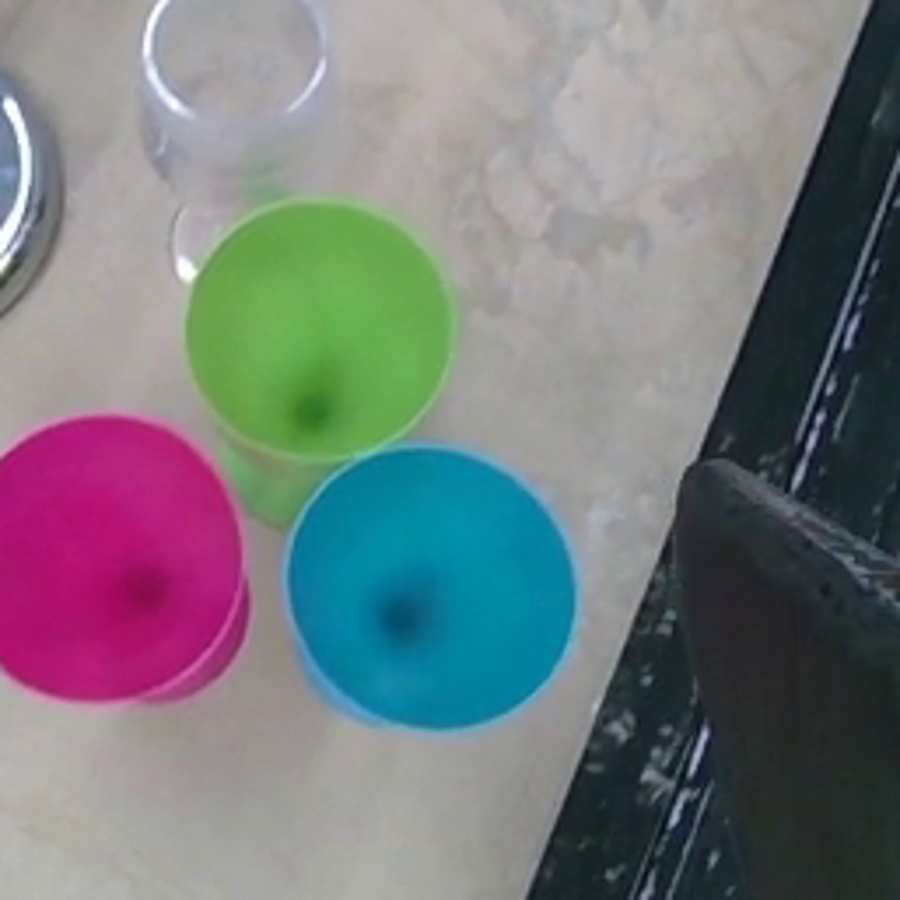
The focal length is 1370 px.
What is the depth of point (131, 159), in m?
0.608
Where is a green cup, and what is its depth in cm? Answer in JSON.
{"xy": [320, 316], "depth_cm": 49.2}
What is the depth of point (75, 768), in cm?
52.4
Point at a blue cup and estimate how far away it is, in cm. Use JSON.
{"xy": [432, 569], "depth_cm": 47.8}
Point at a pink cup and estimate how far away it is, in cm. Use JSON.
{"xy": [96, 551], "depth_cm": 47.4}
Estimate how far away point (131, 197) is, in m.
0.602
